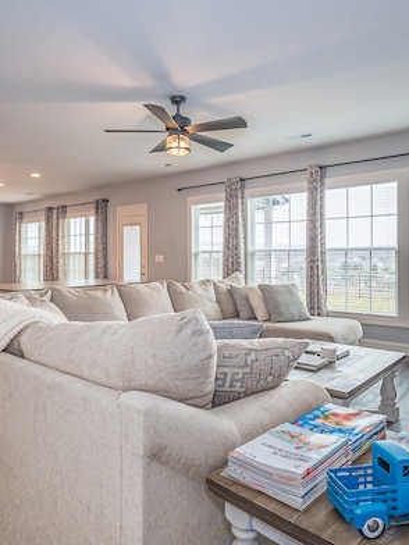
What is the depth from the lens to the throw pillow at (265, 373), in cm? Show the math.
Edge pixels: (216, 344), (308, 344)
Actual span across the view ≈ 30.6 cm
Span in the image = 308 - 216 = 92 px
Focal length ≈ 430 px
Distance = focal length · actual span / span in the image = 430 · 30.6 / 92 = 143.0 cm
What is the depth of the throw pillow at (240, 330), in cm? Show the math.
Edge pixels: (210, 326), (264, 326)
Actual span across the view ≈ 22.9 cm
Span in the image = 264 - 210 = 54 px
Distance = focal length · actual span / span in the image = 430 · 22.9 / 54 = 182.4 cm
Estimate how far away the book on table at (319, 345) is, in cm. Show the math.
Edge pixels: (307, 347), (350, 353)
Actual span across the view ≈ 31.4 cm
Span in the image = √((350 - 307)² + (353 - 347)²) = 43 px
Distance = focal length · actual span / span in the image = 430 · 31.4 / 43 = 314.0 cm
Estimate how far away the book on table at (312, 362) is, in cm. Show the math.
Edge pixels: (297, 360), (329, 365)
Actual span across the view ≈ 20.5 cm
Span in the image = √((329 - 297)² + (365 - 360)²) = 32 px
Distance = focal length · actual span / span in the image = 430 · 20.5 / 32 = 275.5 cm
